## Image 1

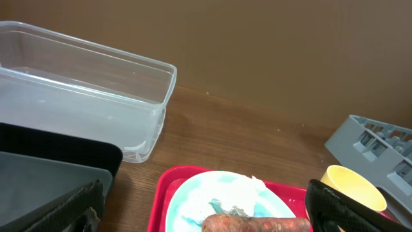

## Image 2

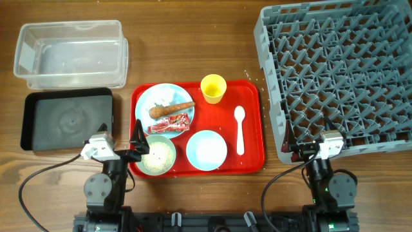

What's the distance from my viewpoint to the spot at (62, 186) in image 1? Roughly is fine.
25 cm.
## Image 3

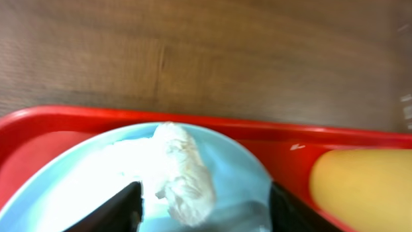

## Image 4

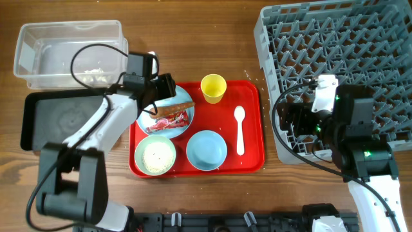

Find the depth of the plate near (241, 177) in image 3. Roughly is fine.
15 cm.
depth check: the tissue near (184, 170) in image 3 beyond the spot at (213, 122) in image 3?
No.
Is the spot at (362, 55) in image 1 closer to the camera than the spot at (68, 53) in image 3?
No.
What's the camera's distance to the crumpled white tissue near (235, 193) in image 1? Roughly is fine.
32 cm.
